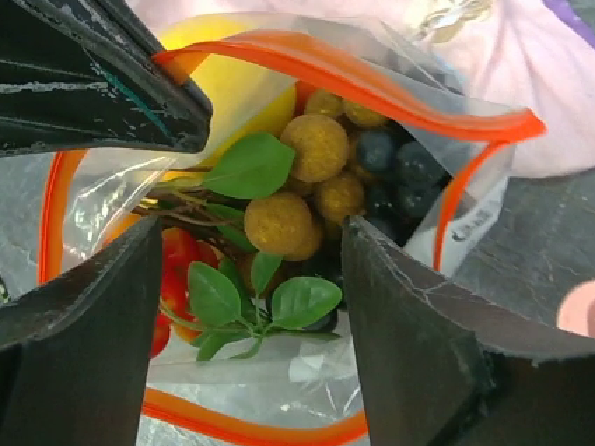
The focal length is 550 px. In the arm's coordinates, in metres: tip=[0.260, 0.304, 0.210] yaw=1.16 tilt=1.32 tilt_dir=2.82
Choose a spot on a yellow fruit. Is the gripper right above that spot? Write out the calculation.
Yellow fruit: pixel (318, 139)
Going straight down, the gripper lands at: (315, 281)
Offset right in the image ≈ 0.010 m
Offset up in the image ≈ 0.047 m
Image right, in the arm's axes = (cos(yaw), sin(yaw)) = (cos(1.16), sin(1.16)) = (0.399, 0.917)
Image up, in the arm's axes = (-sin(yaw), cos(yaw)) = (-0.917, 0.399)
Move = offset right * image right + offset up * image up = 0.010 * (0.399, 0.917) + 0.047 * (-0.917, 0.399) = (-0.039, 0.028) m
Goal = tip + move = (0.260, 0.304) + (-0.039, 0.028) = (0.221, 0.332) m
Length of the move = sqrt((-0.039)^2 + 0.028^2) = 0.048 m
Lined up (within 0.02 m)? 0.048 >= 0.02, so no
